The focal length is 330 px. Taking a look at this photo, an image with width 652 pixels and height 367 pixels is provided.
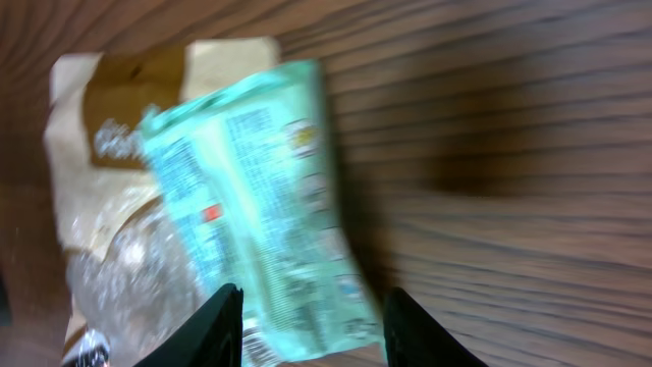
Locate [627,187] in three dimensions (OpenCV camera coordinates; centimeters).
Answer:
(9.2, 0.2, 9.9)

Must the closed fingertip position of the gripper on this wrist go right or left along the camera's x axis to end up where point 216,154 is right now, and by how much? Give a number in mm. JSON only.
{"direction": "left", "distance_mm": 37}

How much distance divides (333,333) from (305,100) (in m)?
0.084

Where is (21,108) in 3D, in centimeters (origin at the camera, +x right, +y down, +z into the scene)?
(-21.3, -5.2, 23.1)

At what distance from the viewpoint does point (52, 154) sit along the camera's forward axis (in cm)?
18.4

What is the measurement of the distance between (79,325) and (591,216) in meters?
0.279

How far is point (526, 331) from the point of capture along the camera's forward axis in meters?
0.122

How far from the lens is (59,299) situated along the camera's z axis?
0.914ft

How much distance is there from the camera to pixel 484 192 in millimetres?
117

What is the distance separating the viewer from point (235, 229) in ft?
0.399

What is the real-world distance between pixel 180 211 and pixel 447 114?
106 millimetres

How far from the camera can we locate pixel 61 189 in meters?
0.182

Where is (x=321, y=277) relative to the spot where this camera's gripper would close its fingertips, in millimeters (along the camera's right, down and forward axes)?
(0, -1, 22)

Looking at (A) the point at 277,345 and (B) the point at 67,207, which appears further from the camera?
(B) the point at 67,207

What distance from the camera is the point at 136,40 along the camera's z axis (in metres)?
0.170

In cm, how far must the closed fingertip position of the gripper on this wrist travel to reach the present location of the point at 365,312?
3.1

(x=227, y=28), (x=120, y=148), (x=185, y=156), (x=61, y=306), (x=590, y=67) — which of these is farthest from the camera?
(x=61, y=306)

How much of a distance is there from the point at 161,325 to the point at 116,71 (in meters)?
0.132

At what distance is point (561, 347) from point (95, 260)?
21.8cm

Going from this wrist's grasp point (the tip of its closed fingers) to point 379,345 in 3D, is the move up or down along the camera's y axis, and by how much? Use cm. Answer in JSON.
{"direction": "down", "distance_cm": 4.0}

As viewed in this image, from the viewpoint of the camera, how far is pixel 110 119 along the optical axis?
0.165m

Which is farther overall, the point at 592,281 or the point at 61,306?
the point at 61,306

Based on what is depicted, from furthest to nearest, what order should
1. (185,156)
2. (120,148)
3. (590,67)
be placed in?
(120,148) > (185,156) > (590,67)

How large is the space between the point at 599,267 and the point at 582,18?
78mm

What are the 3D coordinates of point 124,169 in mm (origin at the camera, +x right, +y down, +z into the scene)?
(-102, -6, 170)

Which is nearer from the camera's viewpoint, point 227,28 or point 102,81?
point 227,28

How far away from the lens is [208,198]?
123 millimetres
